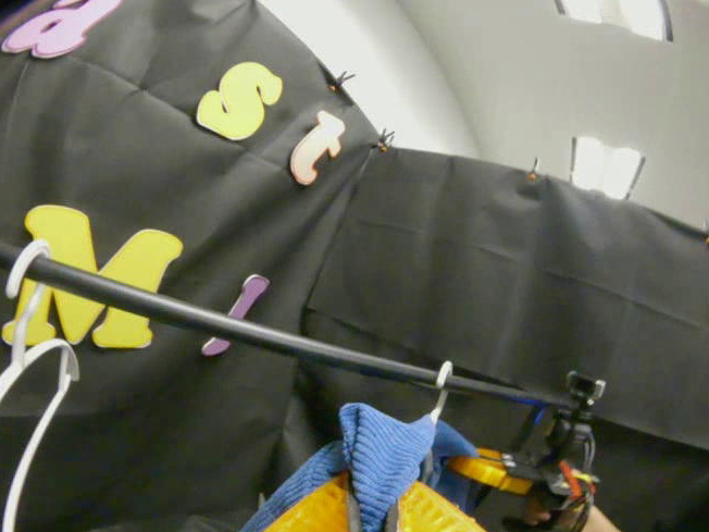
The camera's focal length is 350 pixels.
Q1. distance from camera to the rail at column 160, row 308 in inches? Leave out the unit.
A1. 7.1

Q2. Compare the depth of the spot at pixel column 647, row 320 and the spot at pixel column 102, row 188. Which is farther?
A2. spot at pixel column 647, row 320

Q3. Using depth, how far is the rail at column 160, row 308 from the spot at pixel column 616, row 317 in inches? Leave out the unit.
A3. 37.9

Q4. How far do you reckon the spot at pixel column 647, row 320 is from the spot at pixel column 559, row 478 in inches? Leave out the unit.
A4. 24.6

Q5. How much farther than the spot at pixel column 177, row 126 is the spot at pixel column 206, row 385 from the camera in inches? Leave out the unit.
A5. 9.9

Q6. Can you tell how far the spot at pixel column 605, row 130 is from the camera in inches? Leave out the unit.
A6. 71.1

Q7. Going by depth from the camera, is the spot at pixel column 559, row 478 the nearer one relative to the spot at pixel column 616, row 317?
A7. Yep.

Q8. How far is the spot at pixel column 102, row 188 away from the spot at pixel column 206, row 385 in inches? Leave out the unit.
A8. 24.4

